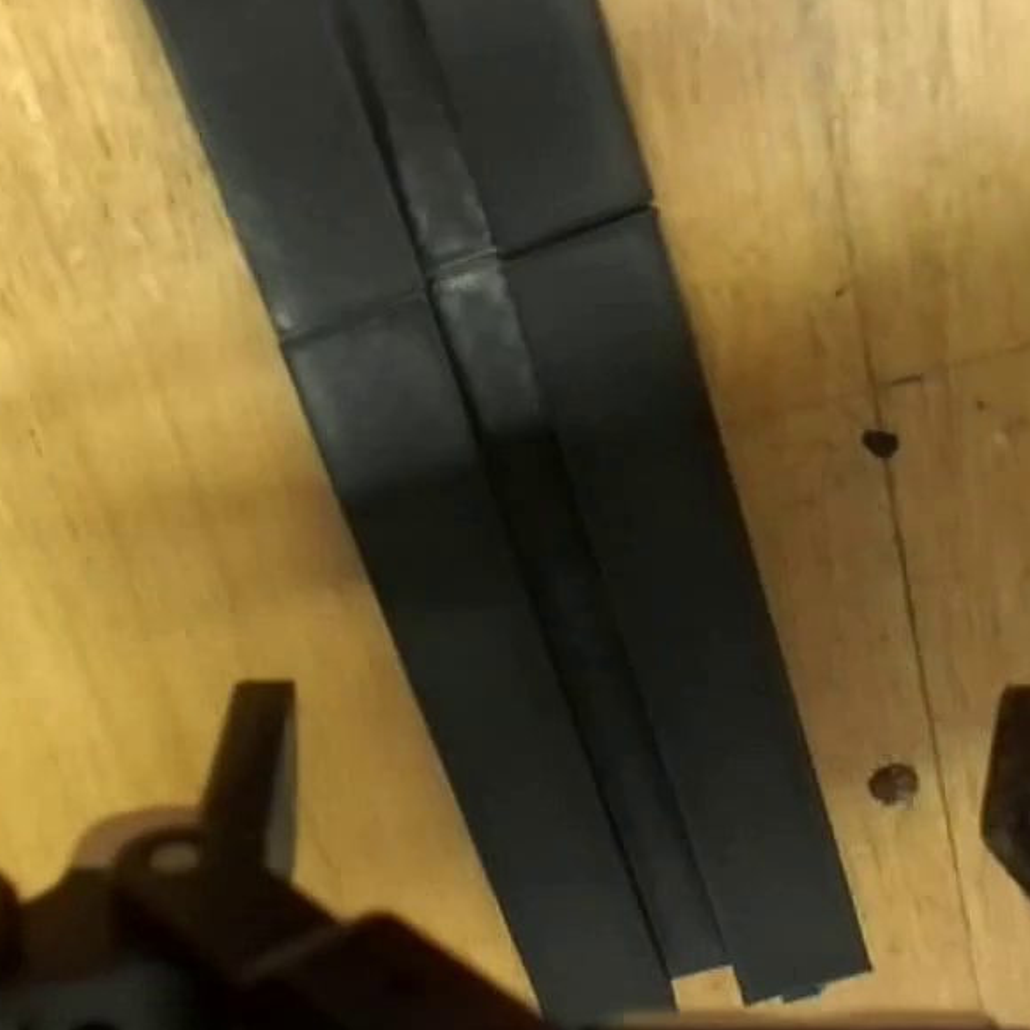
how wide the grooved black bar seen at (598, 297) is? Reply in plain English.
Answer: Around 0.026 m, I'd say.
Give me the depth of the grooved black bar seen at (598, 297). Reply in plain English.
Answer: Roughly 0.217 m from the viewpoint.
